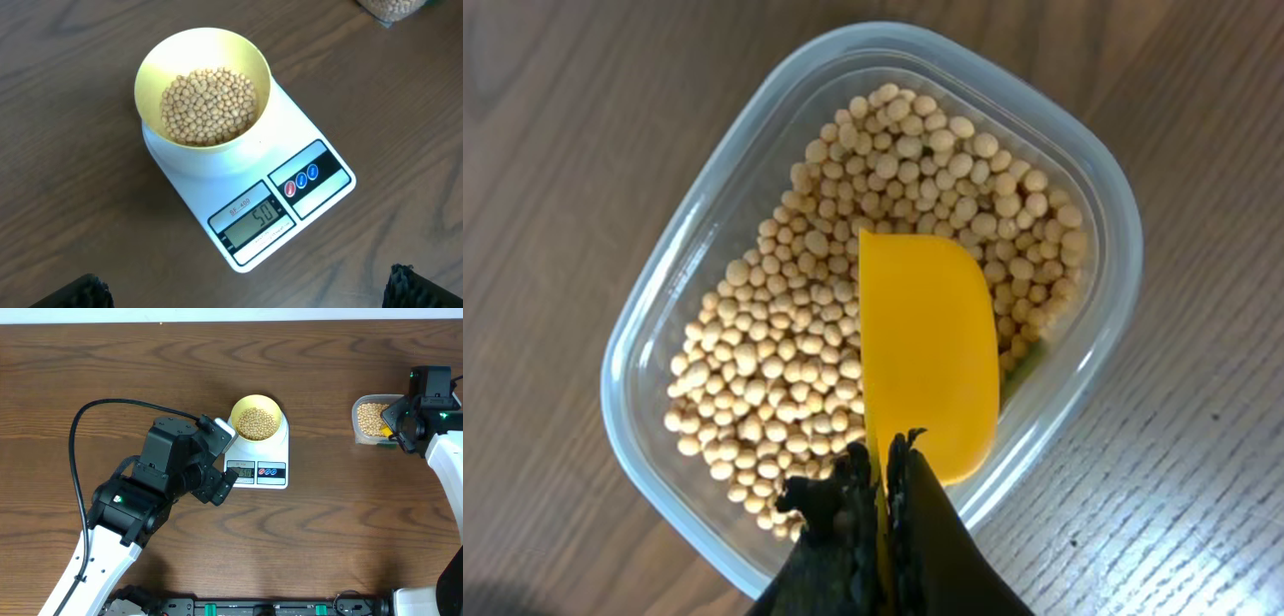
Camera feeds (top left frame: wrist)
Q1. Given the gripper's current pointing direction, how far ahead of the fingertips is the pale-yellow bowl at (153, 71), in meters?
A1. 0.237 m forward.

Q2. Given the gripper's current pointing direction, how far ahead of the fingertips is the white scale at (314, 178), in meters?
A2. 0.217 m forward.

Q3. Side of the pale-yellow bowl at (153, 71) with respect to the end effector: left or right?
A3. Looks like left.

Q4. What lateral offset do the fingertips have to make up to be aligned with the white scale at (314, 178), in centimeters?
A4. About 6.8 cm to the right.

